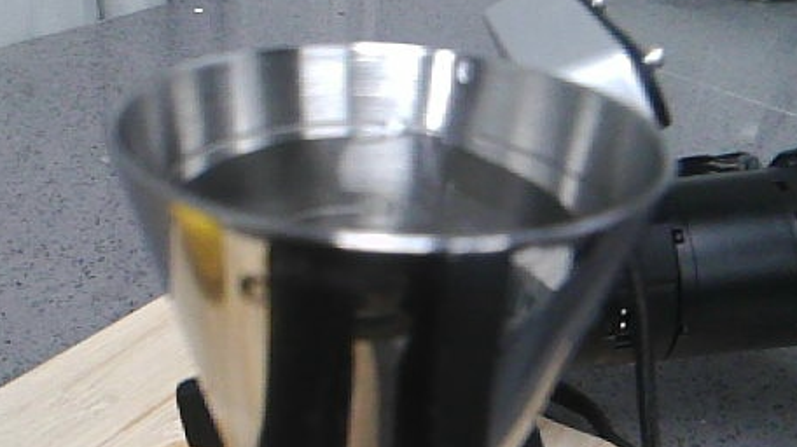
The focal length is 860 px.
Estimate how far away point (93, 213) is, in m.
0.447
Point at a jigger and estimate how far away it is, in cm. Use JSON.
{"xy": [471, 261], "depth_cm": 5.9}
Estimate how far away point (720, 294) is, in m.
0.252
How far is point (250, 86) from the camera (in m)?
0.107
